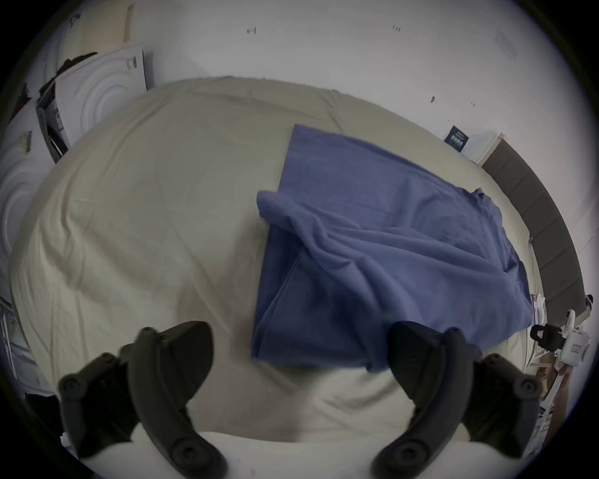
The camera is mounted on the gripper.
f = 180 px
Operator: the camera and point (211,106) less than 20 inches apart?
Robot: Yes
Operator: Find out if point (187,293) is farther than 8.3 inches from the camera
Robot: No
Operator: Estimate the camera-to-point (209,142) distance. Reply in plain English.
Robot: About 6.5 inches from the camera.
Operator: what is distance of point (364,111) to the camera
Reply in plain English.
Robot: 14.2 inches or so.
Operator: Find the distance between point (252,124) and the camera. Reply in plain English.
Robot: 7.7 inches or so.
